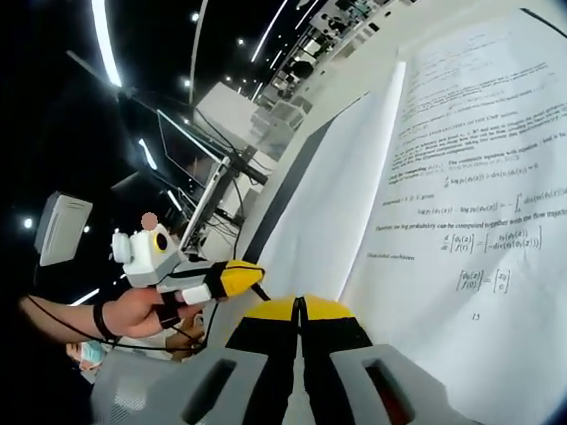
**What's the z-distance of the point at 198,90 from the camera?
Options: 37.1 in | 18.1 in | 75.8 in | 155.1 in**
155.1 in

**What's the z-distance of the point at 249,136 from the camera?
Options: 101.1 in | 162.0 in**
162.0 in

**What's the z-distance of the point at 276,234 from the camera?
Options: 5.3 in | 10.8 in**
10.8 in

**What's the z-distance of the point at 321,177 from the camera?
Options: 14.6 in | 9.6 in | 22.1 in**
9.6 in

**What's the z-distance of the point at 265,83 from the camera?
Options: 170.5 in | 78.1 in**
170.5 in

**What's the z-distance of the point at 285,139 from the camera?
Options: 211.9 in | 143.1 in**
143.1 in

